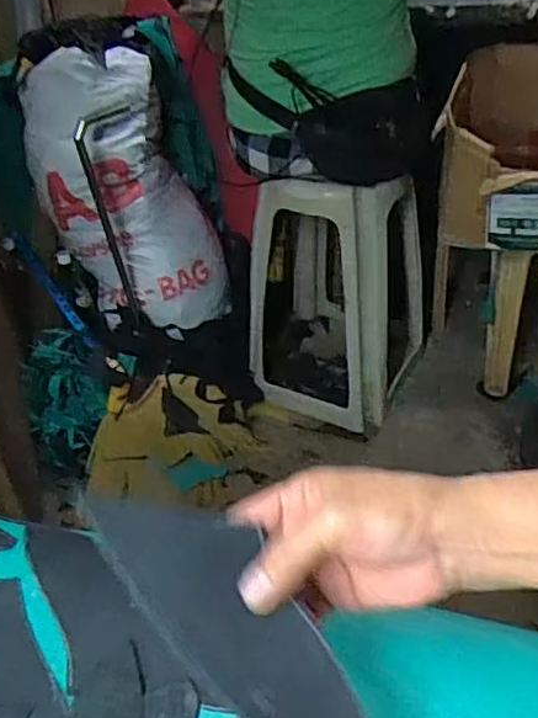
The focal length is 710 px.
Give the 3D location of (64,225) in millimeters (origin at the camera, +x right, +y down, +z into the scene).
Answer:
(-506, -329, 1748)

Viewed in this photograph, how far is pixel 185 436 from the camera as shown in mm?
1568

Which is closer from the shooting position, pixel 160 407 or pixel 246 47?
pixel 246 47

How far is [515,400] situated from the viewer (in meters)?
1.61

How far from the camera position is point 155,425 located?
157.3cm

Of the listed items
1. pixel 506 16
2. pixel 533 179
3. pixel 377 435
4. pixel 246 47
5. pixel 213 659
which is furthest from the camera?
pixel 377 435

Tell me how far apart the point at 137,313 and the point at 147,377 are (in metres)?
0.18

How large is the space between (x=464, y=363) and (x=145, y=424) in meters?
0.79

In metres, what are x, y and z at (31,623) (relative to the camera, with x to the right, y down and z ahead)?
(-0.157, 0.174, 0.463)

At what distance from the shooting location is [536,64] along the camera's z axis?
4.540 ft

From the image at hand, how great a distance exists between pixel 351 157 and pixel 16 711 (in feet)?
3.56

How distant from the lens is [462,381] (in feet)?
5.54

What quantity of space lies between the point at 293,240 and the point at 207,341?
390 millimetres

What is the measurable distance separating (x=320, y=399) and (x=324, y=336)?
0.913ft

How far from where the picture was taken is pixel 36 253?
1.77m

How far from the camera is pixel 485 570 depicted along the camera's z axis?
0.34m

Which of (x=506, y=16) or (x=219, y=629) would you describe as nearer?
(x=219, y=629)

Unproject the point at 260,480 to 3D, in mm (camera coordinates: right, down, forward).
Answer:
(-19, 262, 1520)

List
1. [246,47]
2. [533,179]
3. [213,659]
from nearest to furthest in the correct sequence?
1. [213,659]
2. [533,179]
3. [246,47]

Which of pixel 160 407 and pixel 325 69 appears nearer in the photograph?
pixel 325 69

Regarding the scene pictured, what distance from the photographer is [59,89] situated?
5.096 feet

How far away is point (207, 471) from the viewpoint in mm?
1514

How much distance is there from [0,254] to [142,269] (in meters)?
0.36
